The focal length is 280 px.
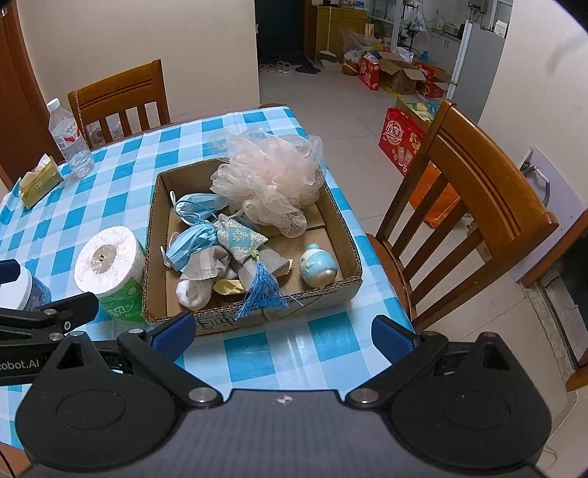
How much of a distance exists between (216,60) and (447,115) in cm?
180.6

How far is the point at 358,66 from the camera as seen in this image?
8.831ft

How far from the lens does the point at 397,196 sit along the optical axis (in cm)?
71.1

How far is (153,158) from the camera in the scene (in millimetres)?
543

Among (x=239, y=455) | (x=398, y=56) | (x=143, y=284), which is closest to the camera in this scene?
(x=239, y=455)

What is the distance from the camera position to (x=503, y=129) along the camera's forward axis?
41.02 inches

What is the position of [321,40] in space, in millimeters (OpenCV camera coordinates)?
(460, -2720, 2720)

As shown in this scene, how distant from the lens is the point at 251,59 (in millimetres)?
1677

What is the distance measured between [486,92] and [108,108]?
6.875 feet

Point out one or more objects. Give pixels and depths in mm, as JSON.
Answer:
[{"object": "cardboard box", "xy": [254, 320], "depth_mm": 312}]

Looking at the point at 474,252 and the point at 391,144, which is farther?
the point at 391,144

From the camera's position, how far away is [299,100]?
223.9 cm

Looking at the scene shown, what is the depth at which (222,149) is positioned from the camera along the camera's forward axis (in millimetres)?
546

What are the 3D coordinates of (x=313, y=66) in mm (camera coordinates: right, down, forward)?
(348, -2328, 2849)

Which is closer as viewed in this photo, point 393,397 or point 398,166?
point 393,397

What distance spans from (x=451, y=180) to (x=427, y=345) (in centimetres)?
57.9

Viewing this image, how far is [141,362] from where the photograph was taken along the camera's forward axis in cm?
7.2

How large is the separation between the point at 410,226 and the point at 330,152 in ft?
4.041
